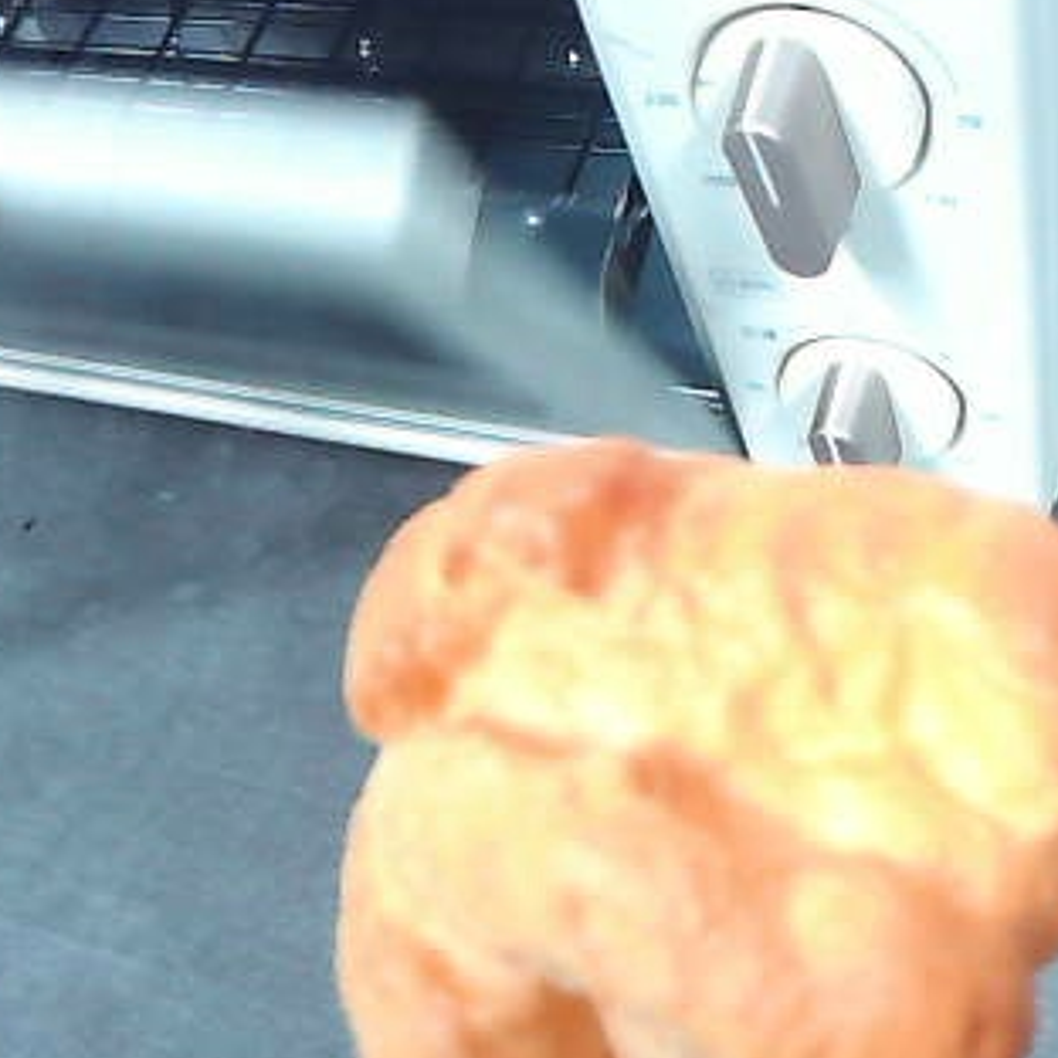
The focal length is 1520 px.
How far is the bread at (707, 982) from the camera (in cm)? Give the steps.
True size: about 4.1 cm
Opposite edges: (339, 973), (1030, 991)
Size in the image = sqrt((1030 - 339)^2 + (991 - 973)^2) = 691 px
Distance from the camera = focal length * true size / size in the image = 1520 * 4.1 / 691 = 9.0 cm
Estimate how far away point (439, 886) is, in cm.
8.7
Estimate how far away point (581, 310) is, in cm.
32.6
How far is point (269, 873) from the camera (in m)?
0.380
